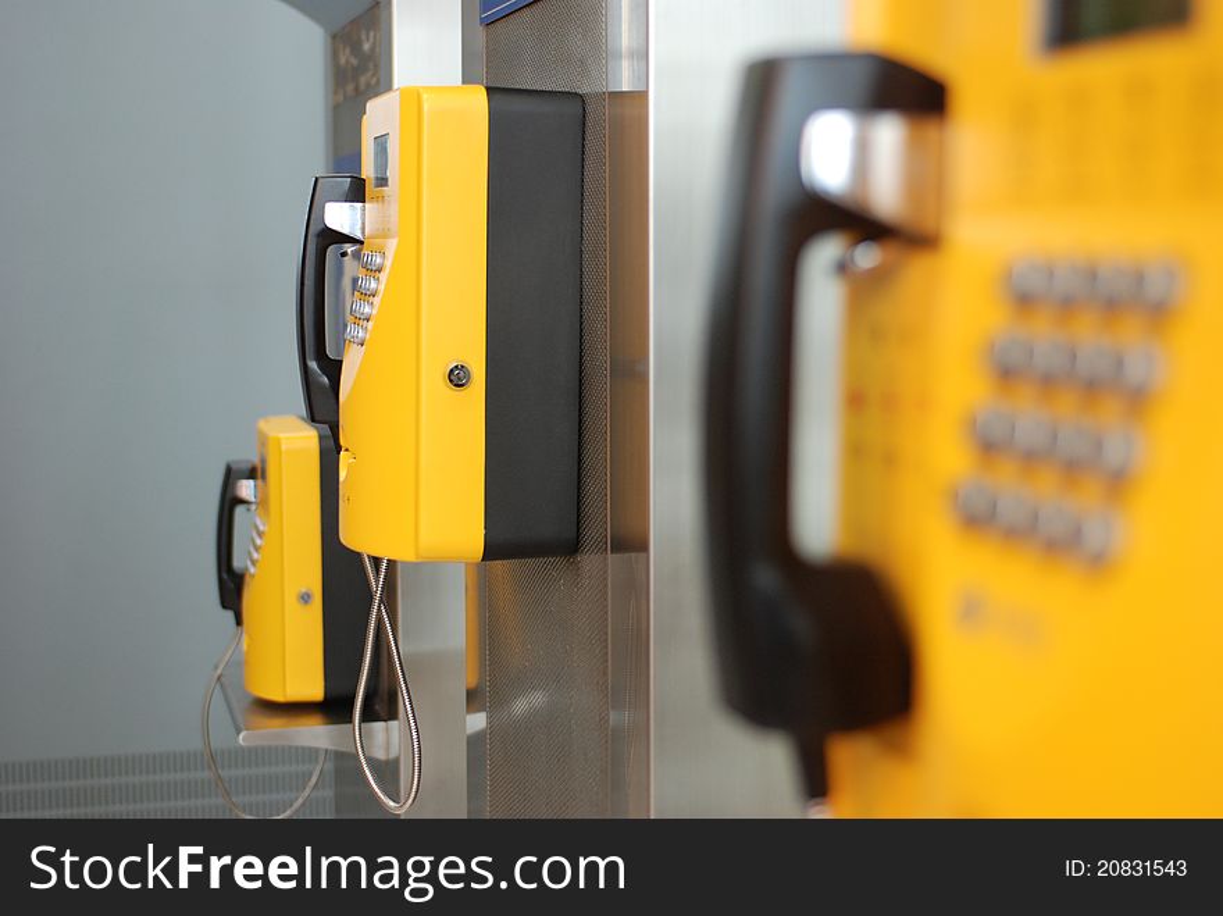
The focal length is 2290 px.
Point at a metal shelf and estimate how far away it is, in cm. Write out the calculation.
Location: (305, 720)
Edges: (225, 704), (398, 741)
Apparent size = √((398 - 225)² + (741 - 704)²) = 177 px
Real size ≈ 19.2 cm
Distance = focal length × real size / apparent size = 2290 × 19.2 / 177 = 248.4 cm
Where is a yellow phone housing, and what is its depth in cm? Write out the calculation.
Location: (464, 328)
Edges: (452, 558), (477, 86)
Apparent size = √((477 - 452)² + (558 - 86)²) = 473 px
Real size ≈ 38.8 cm
Distance = focal length × real size / apparent size = 2290 × 38.8 / 473 = 187.8 cm
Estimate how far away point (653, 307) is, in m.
1.617
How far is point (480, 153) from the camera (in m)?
1.866
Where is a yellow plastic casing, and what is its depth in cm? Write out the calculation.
Location: (419, 332)
Edges: (406, 558), (439, 86)
Apparent size = √((439 - 406)² + (558 - 86)²) = 473 px
Real size ≈ 38.6 cm
Distance = focal length × real size / apparent size = 2290 × 38.6 / 473 = 186.9 cm
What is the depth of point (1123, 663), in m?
1.340
